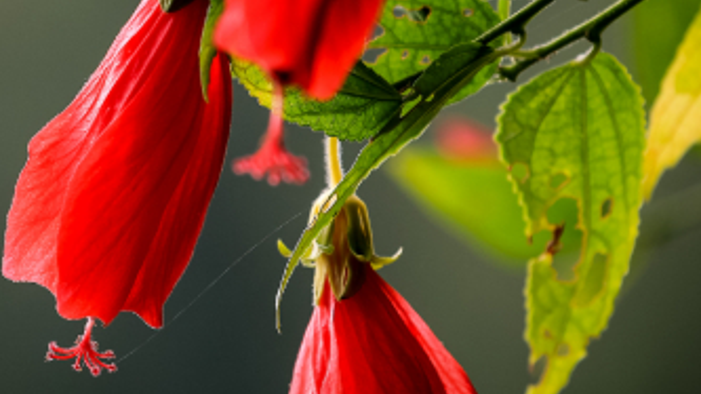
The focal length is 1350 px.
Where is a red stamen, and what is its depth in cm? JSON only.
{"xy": [274, 152], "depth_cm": 19.7}
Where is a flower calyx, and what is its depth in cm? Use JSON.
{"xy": [344, 251], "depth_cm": 20.5}
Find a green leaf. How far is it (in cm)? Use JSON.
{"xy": [605, 192], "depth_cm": 19.7}
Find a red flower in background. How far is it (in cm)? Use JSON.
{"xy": [123, 178], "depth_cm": 17.2}
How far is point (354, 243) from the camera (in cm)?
20.8
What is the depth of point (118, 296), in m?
0.17
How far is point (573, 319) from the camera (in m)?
0.20
